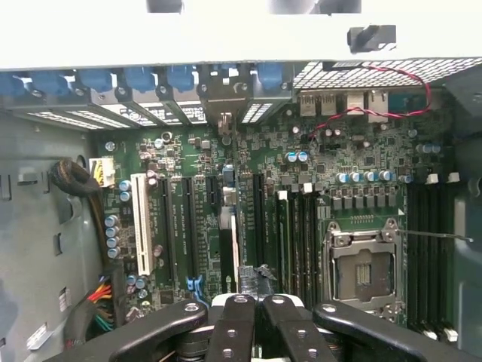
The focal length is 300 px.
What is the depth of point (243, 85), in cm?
15.0
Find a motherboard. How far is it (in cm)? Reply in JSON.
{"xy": [283, 195], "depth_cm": 24.8}
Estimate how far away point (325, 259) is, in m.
0.270
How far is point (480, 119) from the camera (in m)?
0.242
